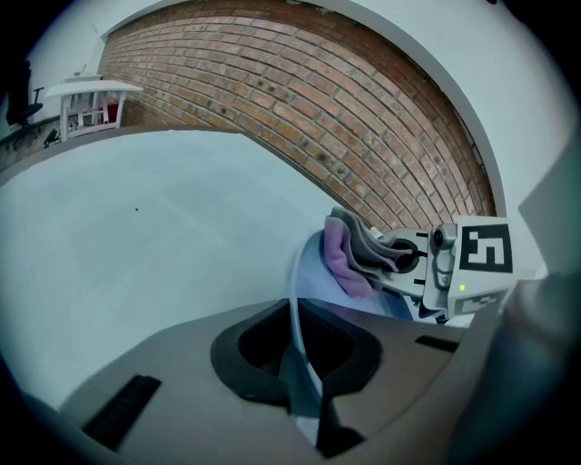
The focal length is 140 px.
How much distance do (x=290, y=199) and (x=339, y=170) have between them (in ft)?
1.215

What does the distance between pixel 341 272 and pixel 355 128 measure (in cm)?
54.7

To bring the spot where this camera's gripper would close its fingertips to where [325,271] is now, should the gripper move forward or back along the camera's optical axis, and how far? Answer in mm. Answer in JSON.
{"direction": "forward", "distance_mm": 47}

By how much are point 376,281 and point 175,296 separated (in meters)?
0.203

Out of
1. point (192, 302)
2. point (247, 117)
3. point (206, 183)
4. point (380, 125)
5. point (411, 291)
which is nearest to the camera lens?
point (192, 302)

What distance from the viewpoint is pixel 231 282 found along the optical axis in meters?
0.105

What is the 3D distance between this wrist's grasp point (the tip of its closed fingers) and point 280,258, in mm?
53

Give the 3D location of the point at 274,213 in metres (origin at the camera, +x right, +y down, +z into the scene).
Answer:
(-0.024, -0.027, 0.205)

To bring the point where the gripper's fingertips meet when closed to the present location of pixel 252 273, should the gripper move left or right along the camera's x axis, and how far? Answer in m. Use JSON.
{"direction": "left", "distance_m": 0.043}

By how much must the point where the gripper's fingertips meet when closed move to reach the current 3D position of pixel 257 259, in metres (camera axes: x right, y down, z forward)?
(-0.042, -0.025, 0.025)

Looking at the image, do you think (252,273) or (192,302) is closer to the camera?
(192,302)

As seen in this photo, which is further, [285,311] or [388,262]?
[388,262]

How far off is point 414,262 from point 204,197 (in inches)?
10.49

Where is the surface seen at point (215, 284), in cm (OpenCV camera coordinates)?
(-6.0, 4.3, 9.7)

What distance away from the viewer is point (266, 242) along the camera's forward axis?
15.6 cm

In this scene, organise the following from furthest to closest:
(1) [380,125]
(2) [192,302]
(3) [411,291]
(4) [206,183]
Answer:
(1) [380,125] > (4) [206,183] > (3) [411,291] > (2) [192,302]

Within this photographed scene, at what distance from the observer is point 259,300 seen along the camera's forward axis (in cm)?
12.0

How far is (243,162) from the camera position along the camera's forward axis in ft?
0.876

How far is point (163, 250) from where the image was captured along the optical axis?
8.6 centimetres

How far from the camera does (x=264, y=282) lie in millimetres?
126

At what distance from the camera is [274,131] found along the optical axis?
487 mm

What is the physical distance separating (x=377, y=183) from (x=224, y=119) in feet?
2.409

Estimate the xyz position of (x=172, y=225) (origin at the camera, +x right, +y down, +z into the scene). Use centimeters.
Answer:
(-10.9, -0.5, 10.2)

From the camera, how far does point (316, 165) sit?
52.8cm

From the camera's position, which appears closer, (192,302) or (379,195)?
(192,302)

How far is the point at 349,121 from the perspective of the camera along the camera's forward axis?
1.342ft

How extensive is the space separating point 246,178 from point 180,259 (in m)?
0.181
